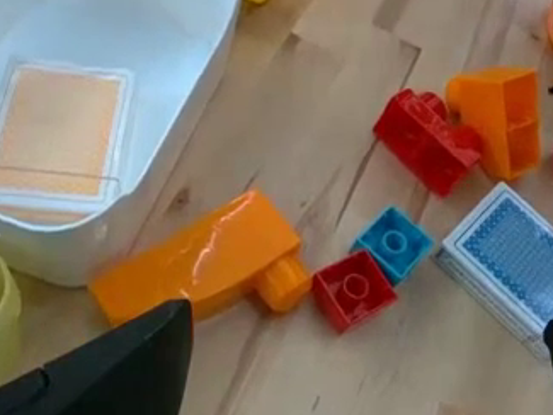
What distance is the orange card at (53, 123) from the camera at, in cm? around 29.4 centimeters
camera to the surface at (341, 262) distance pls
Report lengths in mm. around 281 millimeters
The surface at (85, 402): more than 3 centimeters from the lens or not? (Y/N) Y
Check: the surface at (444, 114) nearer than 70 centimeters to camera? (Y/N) Y
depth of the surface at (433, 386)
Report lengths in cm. around 27.9 centimeters
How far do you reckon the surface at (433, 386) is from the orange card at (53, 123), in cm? around 23.9 centimeters
